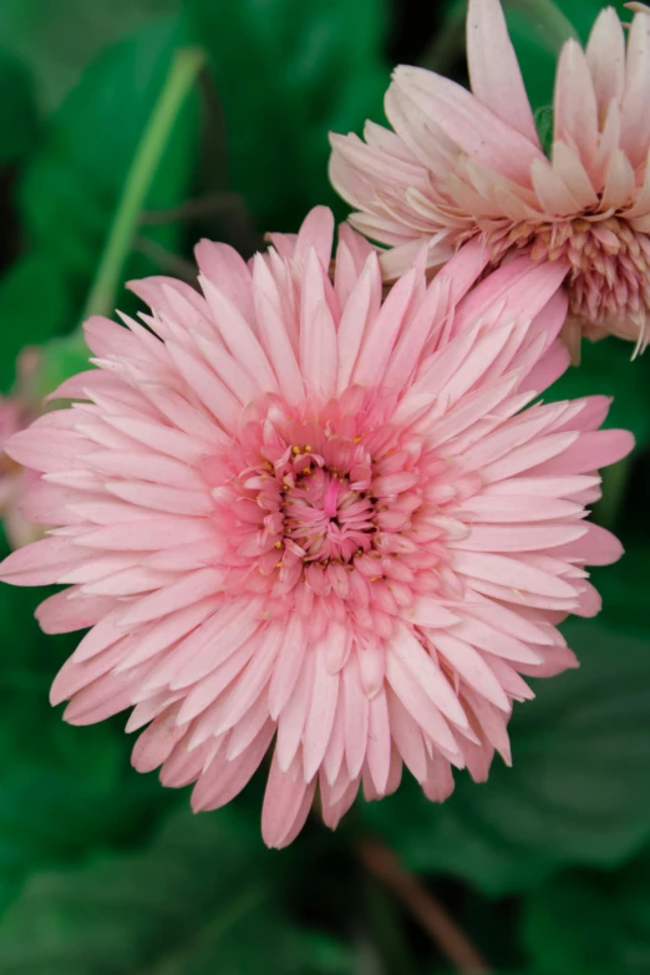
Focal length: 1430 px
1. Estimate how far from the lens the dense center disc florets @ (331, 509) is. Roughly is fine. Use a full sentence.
Seen from the camera, the dense center disc florets @ (331, 509) lies at a depth of 22 cm.
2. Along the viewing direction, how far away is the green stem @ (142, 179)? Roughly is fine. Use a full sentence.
The camera sees the green stem @ (142, 179) at a depth of 25 cm.
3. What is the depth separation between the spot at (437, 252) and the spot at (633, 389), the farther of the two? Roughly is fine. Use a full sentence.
Seen from the camera, the spot at (633, 389) lies further off than the spot at (437, 252) by about 9 cm.
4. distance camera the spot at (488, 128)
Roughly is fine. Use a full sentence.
The spot at (488, 128) lies at roughly 19 cm from the camera.
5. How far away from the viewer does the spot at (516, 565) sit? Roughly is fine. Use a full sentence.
The distance between the lens and the spot at (516, 565) is 21 cm.
